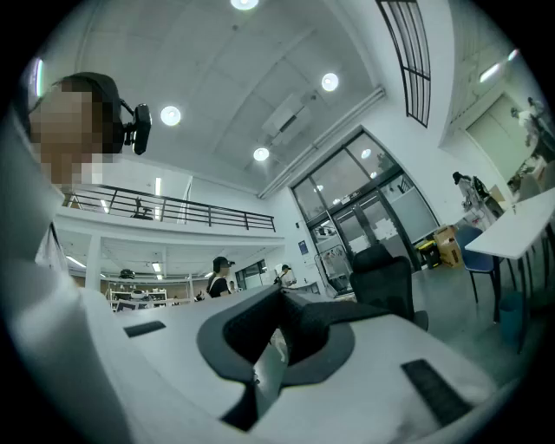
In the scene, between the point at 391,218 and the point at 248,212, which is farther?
the point at 248,212

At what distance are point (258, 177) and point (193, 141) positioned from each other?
3.274m

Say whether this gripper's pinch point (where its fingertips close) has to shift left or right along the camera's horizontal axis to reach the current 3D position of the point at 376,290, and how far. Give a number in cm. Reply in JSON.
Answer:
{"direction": "right", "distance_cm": 76.3}

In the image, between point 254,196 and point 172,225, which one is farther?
point 254,196

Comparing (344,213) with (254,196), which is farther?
(254,196)

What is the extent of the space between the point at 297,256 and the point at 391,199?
3401 mm

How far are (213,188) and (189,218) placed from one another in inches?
63.79

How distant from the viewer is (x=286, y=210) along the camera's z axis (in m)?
5.093

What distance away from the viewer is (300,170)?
15.440 ft

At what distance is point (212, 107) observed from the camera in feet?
10.316

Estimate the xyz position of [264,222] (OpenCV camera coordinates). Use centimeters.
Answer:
(-50.8, 7.0, 514.6)

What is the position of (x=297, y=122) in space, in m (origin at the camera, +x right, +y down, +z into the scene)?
(0.628, -3.058, 3.487)

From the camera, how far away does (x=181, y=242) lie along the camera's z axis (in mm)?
2644

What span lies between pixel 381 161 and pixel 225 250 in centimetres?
579.2

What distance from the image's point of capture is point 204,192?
13.253 feet

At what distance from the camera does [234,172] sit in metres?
5.322

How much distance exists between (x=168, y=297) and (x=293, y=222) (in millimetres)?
7523

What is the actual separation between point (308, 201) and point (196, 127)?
489.0 centimetres

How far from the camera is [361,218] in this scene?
340.4cm

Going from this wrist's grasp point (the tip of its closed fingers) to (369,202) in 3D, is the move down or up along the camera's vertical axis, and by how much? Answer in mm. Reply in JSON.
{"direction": "up", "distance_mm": 574}

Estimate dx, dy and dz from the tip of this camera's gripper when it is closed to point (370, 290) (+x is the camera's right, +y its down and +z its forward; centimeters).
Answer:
(73.7, 49.2, 72.0)

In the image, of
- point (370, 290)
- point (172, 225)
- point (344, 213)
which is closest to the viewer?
point (370, 290)

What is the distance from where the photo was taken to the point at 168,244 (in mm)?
2498

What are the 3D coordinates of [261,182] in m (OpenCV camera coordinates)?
(-0.796, -1.871, 6.215)

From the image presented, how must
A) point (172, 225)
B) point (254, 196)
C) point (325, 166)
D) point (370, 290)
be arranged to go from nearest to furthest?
point (370, 290) < point (172, 225) < point (325, 166) < point (254, 196)

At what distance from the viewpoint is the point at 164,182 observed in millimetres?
4371

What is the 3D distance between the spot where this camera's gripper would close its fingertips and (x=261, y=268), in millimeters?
6564
